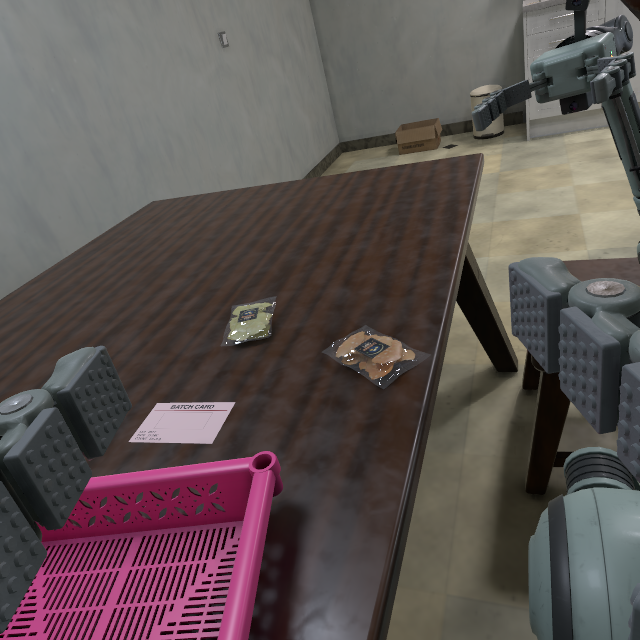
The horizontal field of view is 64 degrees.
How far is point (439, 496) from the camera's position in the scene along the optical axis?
139.3 centimetres

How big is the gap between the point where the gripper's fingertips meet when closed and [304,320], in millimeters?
688

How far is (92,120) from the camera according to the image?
2188 millimetres

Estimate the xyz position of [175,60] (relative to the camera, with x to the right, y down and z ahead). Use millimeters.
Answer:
(-768, -1379, 2712)

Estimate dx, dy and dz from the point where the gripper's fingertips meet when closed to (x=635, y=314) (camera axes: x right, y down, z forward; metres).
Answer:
(0.071, -0.006, -0.039)

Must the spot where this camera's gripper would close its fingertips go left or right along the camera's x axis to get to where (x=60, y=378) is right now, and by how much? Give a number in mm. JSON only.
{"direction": "left", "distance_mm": 64}

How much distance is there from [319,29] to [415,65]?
35.75 inches

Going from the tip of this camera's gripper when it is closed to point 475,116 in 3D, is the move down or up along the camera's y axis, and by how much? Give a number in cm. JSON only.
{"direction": "up", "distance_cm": 24.1}

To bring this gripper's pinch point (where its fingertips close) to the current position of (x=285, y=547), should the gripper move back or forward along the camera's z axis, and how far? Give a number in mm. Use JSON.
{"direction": "forward", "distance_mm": 331}

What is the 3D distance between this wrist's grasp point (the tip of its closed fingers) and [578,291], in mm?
71

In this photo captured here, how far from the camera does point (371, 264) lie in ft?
3.138

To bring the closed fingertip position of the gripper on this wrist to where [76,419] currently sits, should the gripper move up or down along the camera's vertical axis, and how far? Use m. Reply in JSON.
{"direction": "down", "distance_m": 0.020}

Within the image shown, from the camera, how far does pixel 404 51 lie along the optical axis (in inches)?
172.44

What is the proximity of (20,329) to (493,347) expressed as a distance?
52.89 inches

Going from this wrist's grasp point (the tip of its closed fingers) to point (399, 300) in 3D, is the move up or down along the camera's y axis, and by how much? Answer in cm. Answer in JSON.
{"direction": "up", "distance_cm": 3.7}

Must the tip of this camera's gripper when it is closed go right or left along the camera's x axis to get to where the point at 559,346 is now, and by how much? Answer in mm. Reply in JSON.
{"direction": "right", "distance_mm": 58}

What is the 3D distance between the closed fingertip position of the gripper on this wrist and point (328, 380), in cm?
54.1

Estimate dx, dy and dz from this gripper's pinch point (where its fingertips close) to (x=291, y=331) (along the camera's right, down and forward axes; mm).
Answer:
(-42, 13, 668)

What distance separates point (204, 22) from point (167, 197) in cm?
115.5

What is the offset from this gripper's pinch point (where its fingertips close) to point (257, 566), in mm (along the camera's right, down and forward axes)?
(-47, 193, 261)
